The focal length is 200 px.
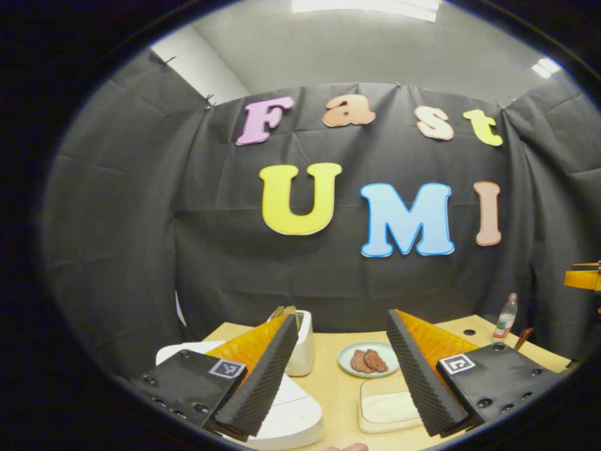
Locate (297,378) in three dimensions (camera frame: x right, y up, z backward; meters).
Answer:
(-0.043, -0.548, -0.461)

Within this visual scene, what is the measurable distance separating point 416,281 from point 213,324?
39.92 inches

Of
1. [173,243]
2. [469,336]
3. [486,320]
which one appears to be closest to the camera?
[469,336]

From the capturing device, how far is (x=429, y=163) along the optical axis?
0.684 m

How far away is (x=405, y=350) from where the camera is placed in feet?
0.243

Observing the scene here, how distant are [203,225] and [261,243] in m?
0.322

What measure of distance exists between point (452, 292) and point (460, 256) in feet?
0.601

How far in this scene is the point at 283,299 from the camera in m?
0.828

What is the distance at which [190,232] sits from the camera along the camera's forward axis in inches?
35.76

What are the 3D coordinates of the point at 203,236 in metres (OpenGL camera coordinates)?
(-0.480, -0.057, -0.898)

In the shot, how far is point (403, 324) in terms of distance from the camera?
3.80 inches

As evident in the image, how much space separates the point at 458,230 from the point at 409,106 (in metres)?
0.726

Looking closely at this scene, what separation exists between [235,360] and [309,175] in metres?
0.832

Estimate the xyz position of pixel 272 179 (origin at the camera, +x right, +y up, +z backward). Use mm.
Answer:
(-129, 230, -864)

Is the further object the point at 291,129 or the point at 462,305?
the point at 291,129

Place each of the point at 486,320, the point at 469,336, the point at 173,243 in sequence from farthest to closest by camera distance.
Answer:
the point at 173,243 → the point at 486,320 → the point at 469,336

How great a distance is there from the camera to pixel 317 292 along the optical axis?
0.801m

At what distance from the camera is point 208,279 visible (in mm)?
880

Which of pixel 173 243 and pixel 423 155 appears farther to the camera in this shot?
pixel 173 243

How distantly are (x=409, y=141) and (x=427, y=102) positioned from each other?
0.342 meters

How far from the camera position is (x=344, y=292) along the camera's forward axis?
2.523 feet

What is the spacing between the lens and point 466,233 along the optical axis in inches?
24.40

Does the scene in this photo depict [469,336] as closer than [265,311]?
Yes
